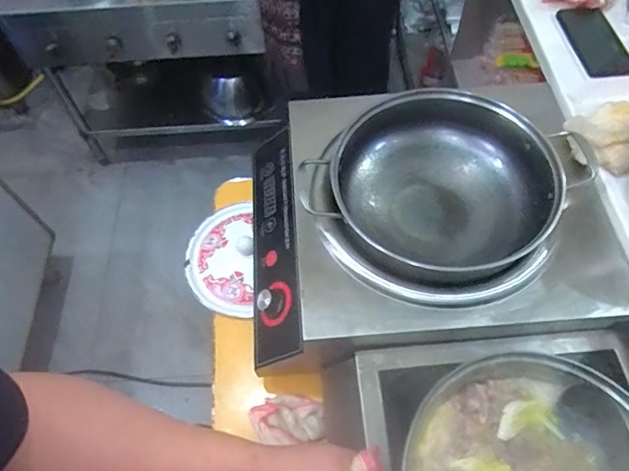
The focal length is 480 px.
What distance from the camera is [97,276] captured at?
155.8cm

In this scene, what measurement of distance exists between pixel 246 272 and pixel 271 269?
10.5 centimetres

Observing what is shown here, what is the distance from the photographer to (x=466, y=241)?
0.694 m

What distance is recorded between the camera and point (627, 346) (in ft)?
2.007

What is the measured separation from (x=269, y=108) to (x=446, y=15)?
62.8 cm

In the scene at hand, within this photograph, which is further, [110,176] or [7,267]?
[110,176]

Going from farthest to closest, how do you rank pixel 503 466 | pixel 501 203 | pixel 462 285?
1. pixel 501 203
2. pixel 462 285
3. pixel 503 466

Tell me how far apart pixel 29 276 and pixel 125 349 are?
403mm

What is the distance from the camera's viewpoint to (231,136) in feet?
5.565

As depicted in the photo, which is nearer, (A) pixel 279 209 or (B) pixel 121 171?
(A) pixel 279 209

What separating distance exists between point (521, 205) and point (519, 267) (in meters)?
0.123

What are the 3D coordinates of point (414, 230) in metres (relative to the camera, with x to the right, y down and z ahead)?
(0.148, -0.008, 0.706)

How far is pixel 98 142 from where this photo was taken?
5.747 ft

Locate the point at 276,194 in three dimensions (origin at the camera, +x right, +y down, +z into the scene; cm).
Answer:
(-6.2, -6.6, 77.6)

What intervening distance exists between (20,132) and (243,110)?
921 mm

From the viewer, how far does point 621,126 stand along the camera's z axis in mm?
645

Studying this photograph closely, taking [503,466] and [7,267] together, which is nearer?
[503,466]

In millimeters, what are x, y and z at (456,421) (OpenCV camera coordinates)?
(160, 209, 537)

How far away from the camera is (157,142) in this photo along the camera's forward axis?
1740 mm

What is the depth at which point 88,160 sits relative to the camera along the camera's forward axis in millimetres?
1784

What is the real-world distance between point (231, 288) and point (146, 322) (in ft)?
2.648

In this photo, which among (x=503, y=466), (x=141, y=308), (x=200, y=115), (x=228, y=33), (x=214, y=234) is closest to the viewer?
(x=503, y=466)

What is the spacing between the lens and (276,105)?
1615mm
